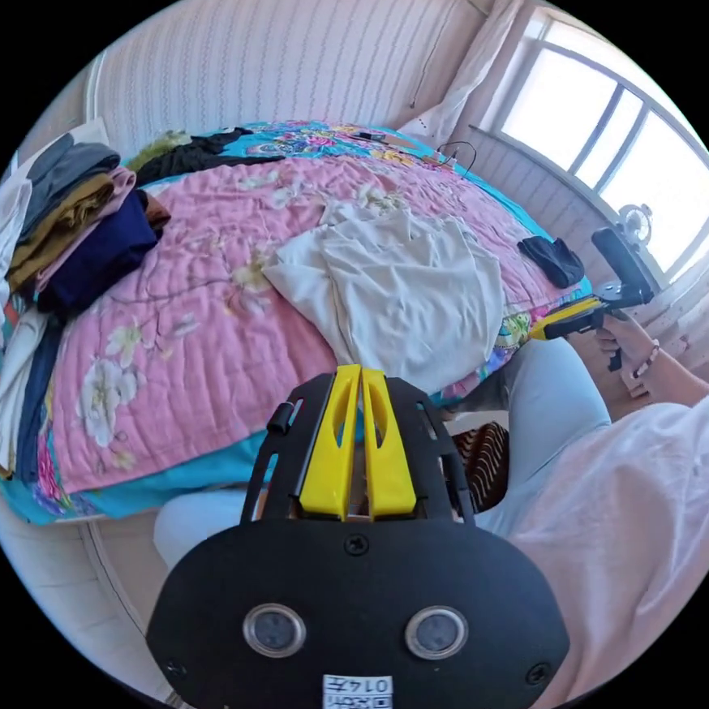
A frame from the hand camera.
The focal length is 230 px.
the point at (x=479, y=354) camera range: 18.1 inches
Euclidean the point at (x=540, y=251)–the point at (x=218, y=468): 48.6 inches
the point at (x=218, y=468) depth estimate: 11.6 inches
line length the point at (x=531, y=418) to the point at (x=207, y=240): 31.8 inches
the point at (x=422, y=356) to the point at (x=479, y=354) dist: 6.4 inches
